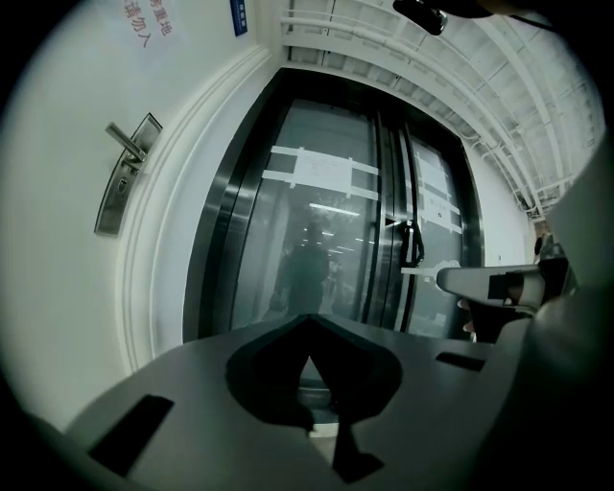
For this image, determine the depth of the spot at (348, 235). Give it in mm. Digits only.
701
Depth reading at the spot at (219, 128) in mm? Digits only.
448
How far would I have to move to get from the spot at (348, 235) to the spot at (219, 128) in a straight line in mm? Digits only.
764
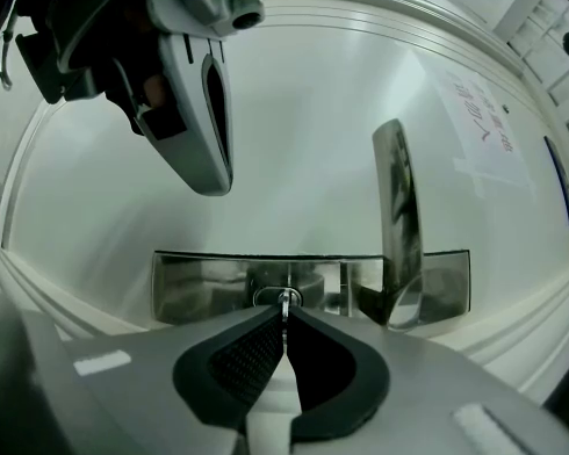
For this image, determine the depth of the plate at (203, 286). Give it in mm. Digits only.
142
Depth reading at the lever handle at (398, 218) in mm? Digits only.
87
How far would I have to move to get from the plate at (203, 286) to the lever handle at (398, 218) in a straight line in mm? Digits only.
155
